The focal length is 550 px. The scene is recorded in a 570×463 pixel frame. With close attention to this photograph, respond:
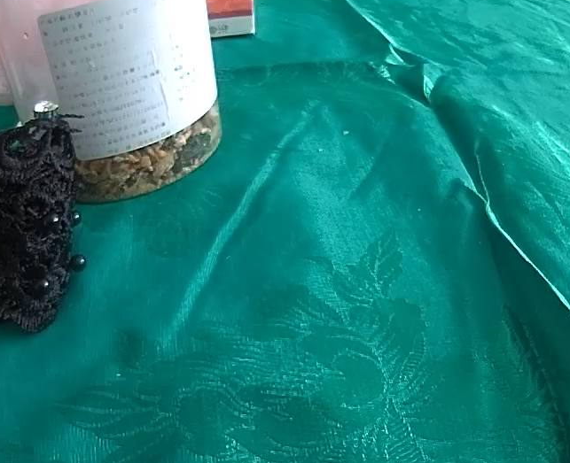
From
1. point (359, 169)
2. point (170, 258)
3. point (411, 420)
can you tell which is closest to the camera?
point (411, 420)

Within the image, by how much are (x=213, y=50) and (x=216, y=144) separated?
0.397 feet

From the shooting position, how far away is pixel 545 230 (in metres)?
0.174

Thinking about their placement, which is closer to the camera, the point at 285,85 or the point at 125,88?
the point at 125,88

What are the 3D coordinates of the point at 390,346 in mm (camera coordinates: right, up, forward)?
(28, -30, 142)

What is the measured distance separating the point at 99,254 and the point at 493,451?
136mm

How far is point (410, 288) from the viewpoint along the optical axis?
0.518 ft

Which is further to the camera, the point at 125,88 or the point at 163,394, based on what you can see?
the point at 125,88

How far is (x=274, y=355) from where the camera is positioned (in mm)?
141

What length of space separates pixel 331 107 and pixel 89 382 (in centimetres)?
16.6

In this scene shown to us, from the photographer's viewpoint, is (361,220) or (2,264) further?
(361,220)

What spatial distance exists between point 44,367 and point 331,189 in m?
0.114

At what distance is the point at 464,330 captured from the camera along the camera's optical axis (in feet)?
0.474

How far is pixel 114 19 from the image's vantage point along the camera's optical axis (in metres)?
0.163

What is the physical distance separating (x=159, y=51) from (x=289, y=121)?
76 millimetres

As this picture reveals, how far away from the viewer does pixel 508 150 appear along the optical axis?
0.210 m

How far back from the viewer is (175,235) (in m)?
0.183

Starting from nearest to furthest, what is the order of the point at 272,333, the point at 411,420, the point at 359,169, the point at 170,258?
the point at 411,420 → the point at 272,333 → the point at 170,258 → the point at 359,169

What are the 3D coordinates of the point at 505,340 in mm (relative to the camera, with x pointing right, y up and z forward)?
(61, -28, 141)

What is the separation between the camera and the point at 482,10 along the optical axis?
392 mm

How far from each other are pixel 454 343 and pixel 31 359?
0.121m

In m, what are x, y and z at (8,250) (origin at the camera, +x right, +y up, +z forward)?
(-0.083, -0.002, 0.151)

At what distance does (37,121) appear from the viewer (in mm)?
161
